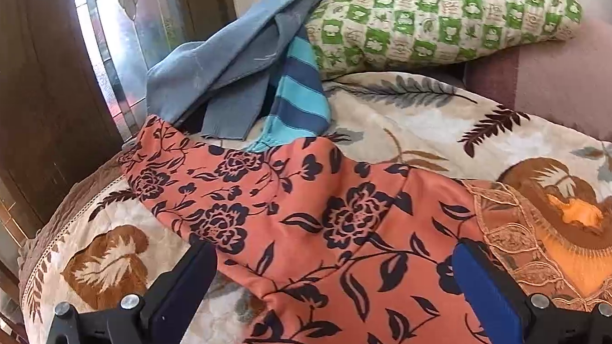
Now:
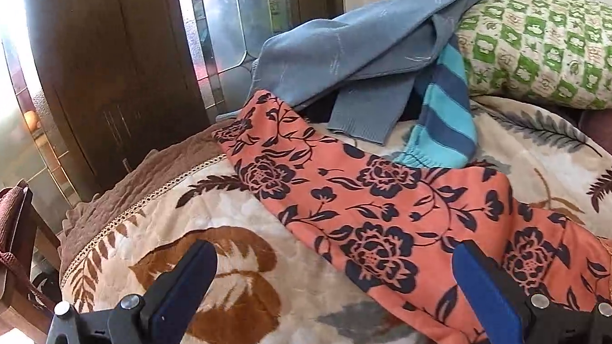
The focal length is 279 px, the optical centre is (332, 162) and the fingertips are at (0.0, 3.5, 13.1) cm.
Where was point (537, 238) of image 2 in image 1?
[368, 191]
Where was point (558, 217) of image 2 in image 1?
[398, 168]
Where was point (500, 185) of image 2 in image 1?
[319, 149]
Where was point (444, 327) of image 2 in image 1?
[257, 277]
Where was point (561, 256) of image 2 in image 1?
[399, 204]
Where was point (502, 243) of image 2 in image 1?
[321, 200]
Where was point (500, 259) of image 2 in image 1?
[321, 215]
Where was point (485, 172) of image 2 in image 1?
[306, 140]
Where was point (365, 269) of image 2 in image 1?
[207, 240]
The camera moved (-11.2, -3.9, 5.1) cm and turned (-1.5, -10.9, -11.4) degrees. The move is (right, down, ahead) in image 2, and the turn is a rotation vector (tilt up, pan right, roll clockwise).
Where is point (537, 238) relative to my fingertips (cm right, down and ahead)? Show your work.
In image 1: (368, 191)
Lens distortion: too large to triangulate
Depth ≈ 19.8 cm
Right of the camera ≈ 18.9 cm
Down from the camera ≈ 7.1 cm
From the fingertips = (right, down, depth) − fingertips = (18.9, 7.1, 19.8) − (0.0, 3.5, 13.1) = (18.9, 3.6, 6.7) cm
Between the fingers? no
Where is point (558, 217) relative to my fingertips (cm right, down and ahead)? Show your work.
In image 1: (398, 168)
Lens distortion: too large to triangulate
Depth ≈ 20.8 cm
Right of the camera ≈ 22.8 cm
Down from the camera ≈ 5.6 cm
From the fingertips = (right, down, depth) − fingertips = (22.8, 5.6, 20.8) − (0.0, 3.5, 13.1) = (22.8, 2.1, 7.7) cm
Between the fingers? no
